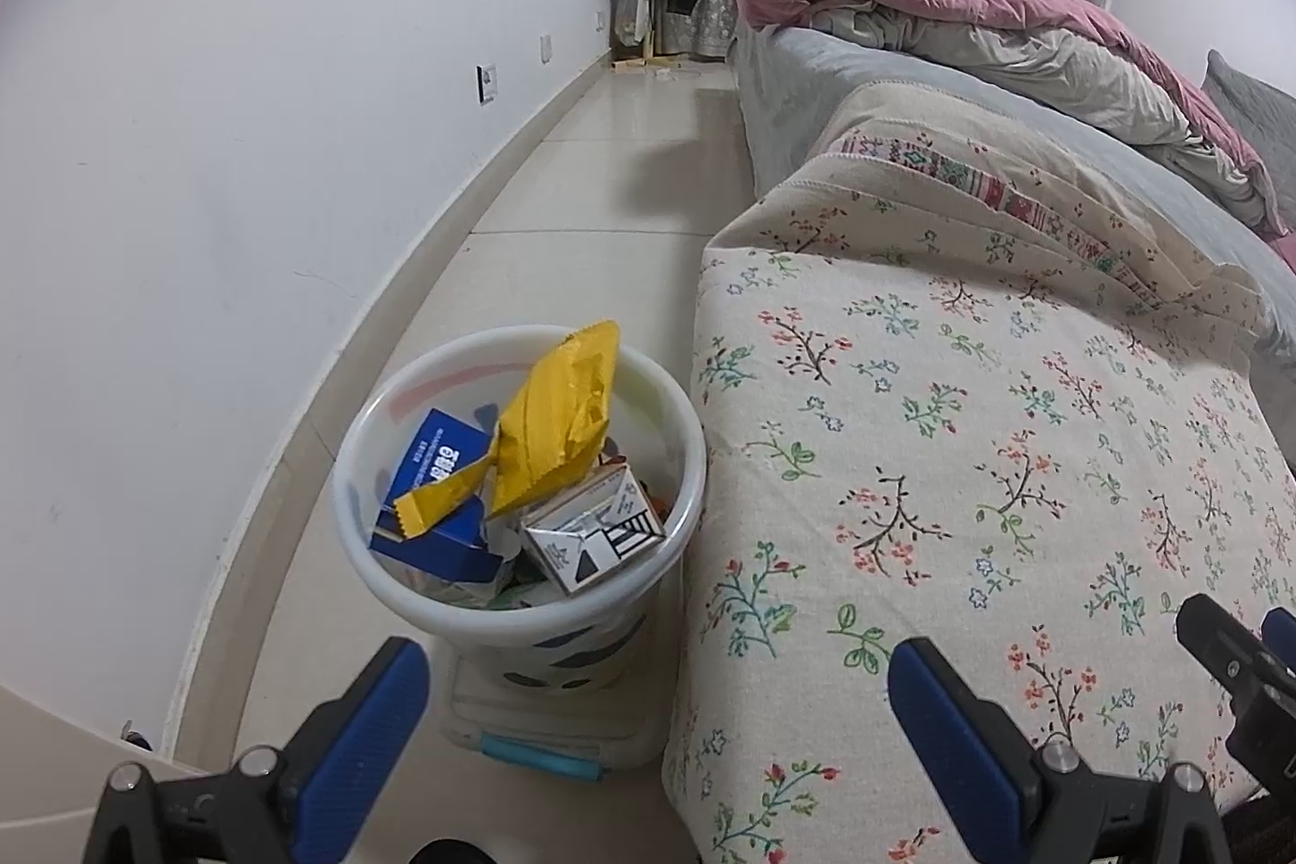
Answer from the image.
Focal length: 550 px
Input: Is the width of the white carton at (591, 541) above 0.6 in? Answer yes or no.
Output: yes
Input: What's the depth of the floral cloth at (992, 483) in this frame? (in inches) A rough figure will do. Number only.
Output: 9
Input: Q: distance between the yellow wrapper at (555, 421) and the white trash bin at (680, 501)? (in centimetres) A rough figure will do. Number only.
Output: 7
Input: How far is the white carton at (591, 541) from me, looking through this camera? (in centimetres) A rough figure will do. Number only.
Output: 21
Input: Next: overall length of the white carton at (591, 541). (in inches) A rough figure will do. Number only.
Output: 2
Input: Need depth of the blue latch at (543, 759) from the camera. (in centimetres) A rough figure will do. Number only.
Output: 34
